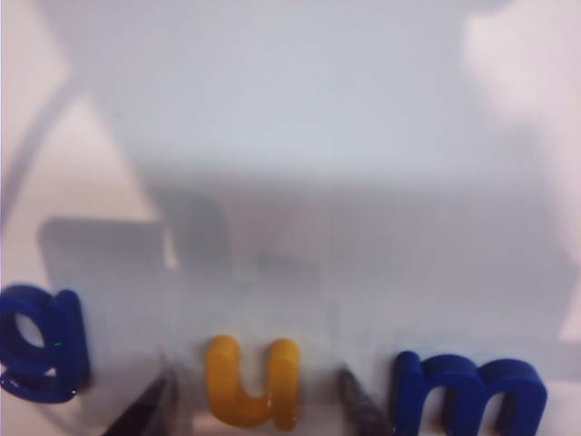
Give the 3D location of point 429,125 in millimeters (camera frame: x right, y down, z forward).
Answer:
(25, -17, 76)

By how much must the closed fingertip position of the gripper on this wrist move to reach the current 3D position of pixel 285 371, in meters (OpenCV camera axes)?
(0.007, -0.001, 0.001)

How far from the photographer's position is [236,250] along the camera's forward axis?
90 millimetres

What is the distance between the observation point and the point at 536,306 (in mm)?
89

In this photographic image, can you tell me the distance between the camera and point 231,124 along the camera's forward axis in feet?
0.261

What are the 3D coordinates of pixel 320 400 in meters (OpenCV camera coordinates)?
(0.006, 0.046, 0.104)

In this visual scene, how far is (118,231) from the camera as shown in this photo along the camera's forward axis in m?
0.090

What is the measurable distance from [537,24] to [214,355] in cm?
9.2

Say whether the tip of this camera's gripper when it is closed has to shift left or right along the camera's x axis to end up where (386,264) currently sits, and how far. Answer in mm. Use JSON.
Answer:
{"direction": "right", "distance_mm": 28}

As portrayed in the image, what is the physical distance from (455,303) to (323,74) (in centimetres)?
5.6

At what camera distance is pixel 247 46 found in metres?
0.074

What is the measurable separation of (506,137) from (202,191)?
0.194ft

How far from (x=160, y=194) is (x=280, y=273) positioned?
31 mm

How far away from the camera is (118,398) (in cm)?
10.9

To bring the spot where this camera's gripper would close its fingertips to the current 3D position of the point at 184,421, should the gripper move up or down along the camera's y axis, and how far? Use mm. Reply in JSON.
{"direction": "down", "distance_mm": 17}

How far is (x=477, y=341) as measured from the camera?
0.306ft

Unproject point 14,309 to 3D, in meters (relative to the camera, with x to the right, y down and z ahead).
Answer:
(-0.065, 0.021, 0.096)

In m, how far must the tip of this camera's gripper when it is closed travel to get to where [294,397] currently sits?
0.011

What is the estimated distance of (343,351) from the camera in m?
0.097

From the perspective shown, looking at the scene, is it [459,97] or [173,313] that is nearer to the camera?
[459,97]

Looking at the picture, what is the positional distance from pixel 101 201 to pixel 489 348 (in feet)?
0.300

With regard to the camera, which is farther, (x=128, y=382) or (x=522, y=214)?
(x=128, y=382)

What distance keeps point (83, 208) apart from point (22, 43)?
0.110 ft

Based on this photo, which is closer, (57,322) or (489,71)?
(489,71)

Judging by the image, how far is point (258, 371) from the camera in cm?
10.2
